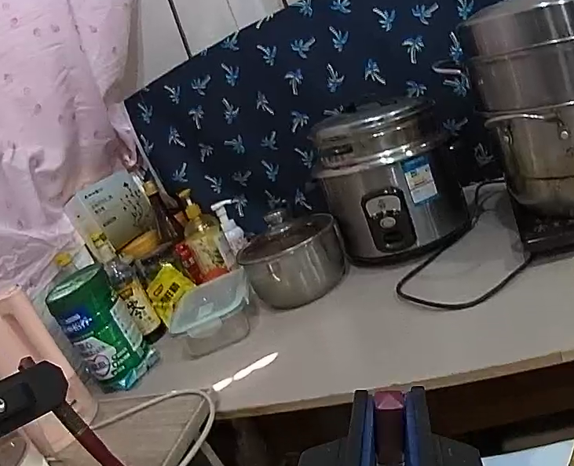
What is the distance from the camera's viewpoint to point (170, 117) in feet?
3.910

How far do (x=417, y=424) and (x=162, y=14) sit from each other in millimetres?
1324

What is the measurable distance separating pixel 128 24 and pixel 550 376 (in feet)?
4.101

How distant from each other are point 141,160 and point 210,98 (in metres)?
0.274

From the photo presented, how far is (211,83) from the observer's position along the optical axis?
1.115 m

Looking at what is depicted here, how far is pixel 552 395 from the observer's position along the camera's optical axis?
581 millimetres

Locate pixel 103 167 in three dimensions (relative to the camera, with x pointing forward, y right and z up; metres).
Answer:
(1.161, -0.467, 0.170)

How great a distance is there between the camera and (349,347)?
25.53 inches

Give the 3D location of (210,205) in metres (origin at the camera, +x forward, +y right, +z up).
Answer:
(1.255, -0.199, 0.073)

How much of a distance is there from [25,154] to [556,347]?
3.378ft

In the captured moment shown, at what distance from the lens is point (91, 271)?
82.3 centimetres

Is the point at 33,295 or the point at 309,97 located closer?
the point at 33,295

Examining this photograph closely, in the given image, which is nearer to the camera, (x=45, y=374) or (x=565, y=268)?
(x=45, y=374)

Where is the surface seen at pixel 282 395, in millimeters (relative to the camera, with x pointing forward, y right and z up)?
(607, -10, -208)

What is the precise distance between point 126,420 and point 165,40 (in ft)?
3.177

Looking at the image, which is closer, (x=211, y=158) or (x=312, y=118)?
(x=312, y=118)

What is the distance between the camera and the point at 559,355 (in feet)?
1.476

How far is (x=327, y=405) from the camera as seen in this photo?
1.869 ft

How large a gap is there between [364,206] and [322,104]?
35.6 centimetres

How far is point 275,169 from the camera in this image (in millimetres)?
1186

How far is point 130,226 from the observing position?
3.778ft

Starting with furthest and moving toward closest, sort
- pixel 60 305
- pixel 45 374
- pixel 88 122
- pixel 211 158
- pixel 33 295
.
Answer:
pixel 211 158
pixel 88 122
pixel 33 295
pixel 60 305
pixel 45 374

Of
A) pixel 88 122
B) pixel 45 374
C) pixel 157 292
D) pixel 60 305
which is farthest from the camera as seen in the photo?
pixel 88 122
